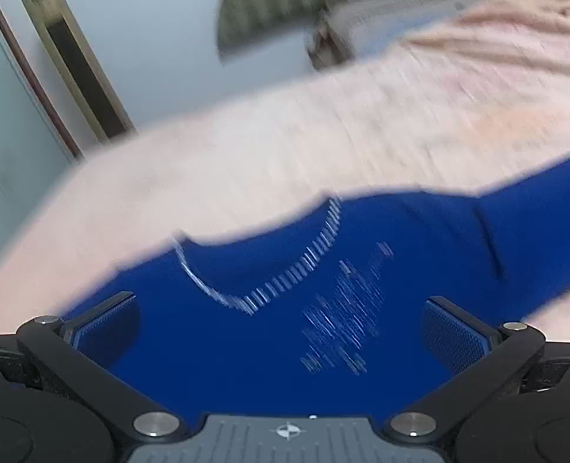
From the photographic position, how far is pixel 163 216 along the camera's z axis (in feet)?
1.916

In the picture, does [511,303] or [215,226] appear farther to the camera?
[215,226]

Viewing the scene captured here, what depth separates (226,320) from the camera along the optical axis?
1.278 feet

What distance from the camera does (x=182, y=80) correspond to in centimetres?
154.3

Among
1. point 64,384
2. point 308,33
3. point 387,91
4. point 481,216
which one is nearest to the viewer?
point 64,384

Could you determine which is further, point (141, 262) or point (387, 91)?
point (387, 91)

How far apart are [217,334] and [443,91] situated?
1.425ft

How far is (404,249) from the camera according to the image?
36.8cm

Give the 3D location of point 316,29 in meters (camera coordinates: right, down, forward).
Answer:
(0.106, -0.687, 1.378)

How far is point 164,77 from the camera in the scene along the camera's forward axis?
153.1cm

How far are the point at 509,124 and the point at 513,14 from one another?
29.9 cm

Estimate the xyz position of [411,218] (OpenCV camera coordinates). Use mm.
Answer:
(117, -11, 392)

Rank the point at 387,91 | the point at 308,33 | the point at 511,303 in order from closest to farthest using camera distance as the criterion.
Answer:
the point at 511,303, the point at 387,91, the point at 308,33

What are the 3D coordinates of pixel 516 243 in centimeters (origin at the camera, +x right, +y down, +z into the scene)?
(18.6, 1.3, 31.7)

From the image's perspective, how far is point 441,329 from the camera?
11.3cm

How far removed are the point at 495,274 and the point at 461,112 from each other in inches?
10.33

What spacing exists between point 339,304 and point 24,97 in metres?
1.609

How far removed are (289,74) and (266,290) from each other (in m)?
1.327

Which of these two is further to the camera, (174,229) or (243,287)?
(174,229)

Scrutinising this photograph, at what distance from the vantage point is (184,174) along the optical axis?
66.0cm

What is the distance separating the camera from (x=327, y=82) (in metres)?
0.732

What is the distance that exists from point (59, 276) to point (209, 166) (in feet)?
0.915

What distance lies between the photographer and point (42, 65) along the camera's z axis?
1448 mm
